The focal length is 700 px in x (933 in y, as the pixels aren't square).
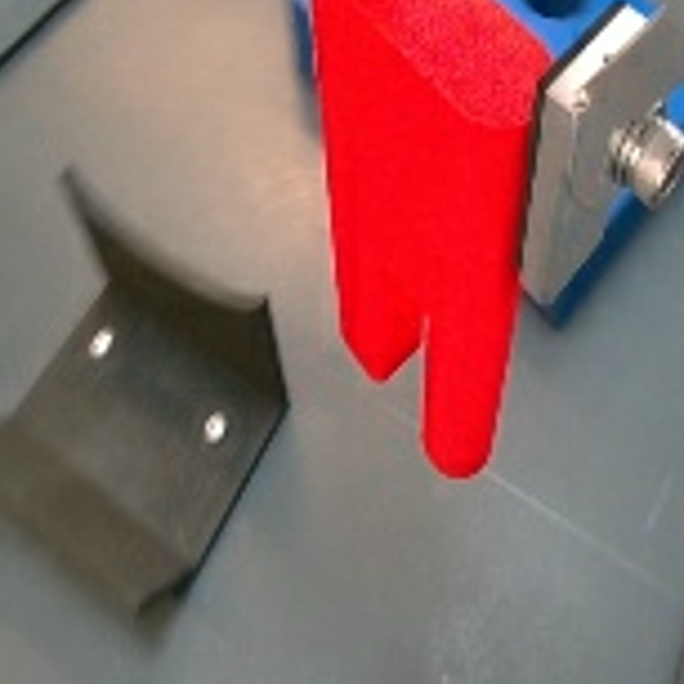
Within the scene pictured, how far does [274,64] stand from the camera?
0.48m

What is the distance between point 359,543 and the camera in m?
0.34

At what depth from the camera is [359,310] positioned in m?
0.18

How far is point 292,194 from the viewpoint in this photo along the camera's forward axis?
0.43 m

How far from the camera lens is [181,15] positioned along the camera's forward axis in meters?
0.51

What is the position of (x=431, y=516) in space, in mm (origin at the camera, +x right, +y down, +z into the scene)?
(44, 64, 343)

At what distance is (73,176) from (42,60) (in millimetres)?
184

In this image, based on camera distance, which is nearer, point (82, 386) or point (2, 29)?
point (82, 386)

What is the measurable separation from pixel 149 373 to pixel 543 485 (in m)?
0.21

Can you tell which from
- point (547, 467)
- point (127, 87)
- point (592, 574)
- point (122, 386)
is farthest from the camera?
point (127, 87)

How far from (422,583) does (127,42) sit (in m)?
0.35

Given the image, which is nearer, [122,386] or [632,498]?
[632,498]

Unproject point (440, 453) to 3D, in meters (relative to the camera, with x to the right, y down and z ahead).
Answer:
(0.026, 0.022, 0.186)

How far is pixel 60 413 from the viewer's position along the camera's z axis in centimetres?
37.3

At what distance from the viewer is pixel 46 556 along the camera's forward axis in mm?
351

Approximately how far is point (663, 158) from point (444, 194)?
0.04m

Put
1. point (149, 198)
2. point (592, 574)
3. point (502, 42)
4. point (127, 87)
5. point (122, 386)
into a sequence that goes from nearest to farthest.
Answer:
point (502, 42) → point (592, 574) → point (122, 386) → point (149, 198) → point (127, 87)

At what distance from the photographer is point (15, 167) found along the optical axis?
457 millimetres

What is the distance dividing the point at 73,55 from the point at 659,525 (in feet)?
1.44

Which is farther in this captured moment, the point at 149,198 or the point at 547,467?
the point at 149,198

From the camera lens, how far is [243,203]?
0.43m

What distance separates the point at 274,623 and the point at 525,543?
120 millimetres

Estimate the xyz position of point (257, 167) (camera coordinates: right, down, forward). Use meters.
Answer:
(-0.053, -0.083, 0.442)
